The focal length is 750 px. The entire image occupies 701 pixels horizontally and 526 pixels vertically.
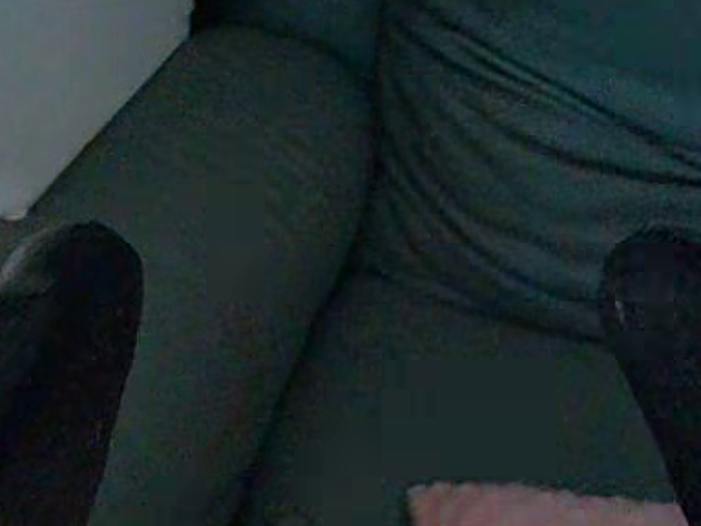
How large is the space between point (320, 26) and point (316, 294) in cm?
28.8

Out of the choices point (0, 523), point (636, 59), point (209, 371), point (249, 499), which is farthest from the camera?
point (636, 59)

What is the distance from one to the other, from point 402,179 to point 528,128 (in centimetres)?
11.0

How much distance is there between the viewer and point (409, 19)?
1.993ft

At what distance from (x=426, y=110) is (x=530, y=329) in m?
0.193

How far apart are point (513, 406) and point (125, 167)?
0.288 m

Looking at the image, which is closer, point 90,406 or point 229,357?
point 90,406

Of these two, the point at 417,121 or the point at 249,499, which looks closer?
the point at 249,499

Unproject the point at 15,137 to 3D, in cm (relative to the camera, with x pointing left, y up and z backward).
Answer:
(16.0, 6.0, -34.7)

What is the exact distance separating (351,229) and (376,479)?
6.66 inches

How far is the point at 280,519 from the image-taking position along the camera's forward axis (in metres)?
0.422

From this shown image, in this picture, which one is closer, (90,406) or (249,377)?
(90,406)

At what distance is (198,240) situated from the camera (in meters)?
0.389

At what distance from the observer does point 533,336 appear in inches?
21.56

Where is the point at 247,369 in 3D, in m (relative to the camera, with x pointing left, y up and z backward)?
(0.052, -0.054, -0.380)

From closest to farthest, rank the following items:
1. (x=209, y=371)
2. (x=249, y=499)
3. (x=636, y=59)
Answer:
1. (x=209, y=371)
2. (x=249, y=499)
3. (x=636, y=59)

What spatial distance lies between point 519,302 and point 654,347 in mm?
504

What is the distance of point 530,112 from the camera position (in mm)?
561

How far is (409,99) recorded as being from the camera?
0.610 metres

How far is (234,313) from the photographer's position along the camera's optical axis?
0.381 m

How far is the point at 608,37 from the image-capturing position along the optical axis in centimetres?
53.8

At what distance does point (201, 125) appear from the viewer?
1.530 feet

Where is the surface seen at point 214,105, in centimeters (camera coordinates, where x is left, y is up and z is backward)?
(9.1, 10.6, -49.3)
